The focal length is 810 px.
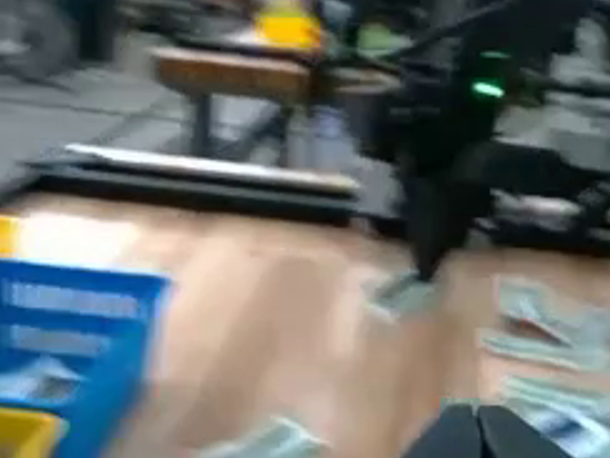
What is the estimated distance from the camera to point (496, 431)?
9.2 centimetres

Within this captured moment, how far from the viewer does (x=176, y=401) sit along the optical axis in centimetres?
45.4

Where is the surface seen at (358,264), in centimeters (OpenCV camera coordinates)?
(4.6, 3.0, 67.0)

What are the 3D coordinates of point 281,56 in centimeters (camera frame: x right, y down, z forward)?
(-4.5, -37.2, 184.1)

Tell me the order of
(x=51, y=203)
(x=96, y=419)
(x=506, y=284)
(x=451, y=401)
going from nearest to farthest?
(x=96, y=419), (x=451, y=401), (x=506, y=284), (x=51, y=203)

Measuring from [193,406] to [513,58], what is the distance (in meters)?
0.277

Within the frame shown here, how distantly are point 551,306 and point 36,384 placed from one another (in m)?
0.370

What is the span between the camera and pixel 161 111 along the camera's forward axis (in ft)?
14.551

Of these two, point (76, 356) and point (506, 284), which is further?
point (506, 284)

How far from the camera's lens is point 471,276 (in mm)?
660

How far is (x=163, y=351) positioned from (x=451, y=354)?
18.3 centimetres

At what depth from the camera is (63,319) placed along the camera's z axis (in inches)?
18.93

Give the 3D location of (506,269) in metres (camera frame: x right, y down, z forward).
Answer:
(0.174, 0.035, 0.685)

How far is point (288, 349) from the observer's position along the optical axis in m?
0.521

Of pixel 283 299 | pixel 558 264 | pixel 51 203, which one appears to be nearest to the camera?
pixel 283 299

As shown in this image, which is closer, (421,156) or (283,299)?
(421,156)

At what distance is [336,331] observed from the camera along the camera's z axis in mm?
549

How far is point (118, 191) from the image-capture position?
0.794 meters

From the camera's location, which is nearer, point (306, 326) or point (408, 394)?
point (408, 394)

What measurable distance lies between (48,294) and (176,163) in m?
0.403

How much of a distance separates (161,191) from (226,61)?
1.039 metres

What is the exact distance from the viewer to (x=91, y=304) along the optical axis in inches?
18.78

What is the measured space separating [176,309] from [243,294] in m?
0.054
